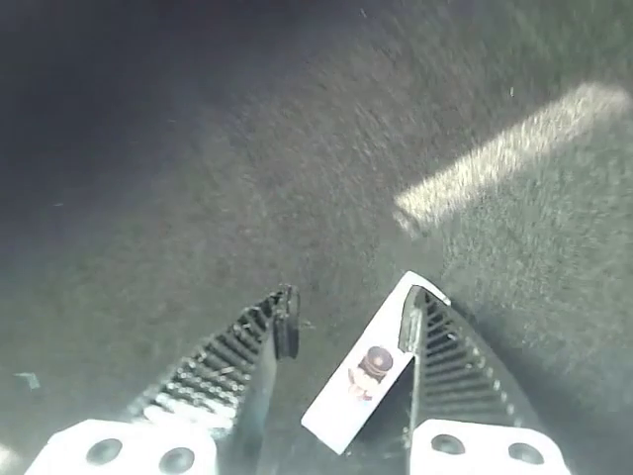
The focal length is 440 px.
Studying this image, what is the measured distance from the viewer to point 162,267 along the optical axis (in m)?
0.180

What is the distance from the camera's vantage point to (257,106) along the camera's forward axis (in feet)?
0.595

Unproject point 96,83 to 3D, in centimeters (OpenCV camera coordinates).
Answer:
(-10.4, -6.9, 19.9)

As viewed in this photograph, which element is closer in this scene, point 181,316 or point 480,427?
point 480,427

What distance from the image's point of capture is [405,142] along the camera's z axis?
16.7 cm

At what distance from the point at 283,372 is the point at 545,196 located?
0.112 m

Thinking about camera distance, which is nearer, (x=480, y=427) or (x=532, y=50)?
(x=480, y=427)

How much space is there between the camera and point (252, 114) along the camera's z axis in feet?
0.595

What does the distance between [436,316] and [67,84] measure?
0.629 feet

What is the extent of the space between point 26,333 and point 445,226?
179 millimetres

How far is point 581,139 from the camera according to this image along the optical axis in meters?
0.154

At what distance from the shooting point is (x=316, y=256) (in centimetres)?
16.8

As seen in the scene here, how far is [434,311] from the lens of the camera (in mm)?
123

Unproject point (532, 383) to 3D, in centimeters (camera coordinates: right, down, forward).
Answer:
(6.7, 4.8, 14.7)

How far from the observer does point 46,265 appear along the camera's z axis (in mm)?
192

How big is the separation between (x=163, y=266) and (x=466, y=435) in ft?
0.457

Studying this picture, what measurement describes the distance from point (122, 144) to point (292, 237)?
0.088 meters

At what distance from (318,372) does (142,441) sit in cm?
9.3

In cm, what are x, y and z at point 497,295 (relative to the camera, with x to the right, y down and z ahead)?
(5.7, 2.0, 15.3)

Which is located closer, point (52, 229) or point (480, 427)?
point (480, 427)

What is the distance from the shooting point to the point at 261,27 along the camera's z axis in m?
0.186
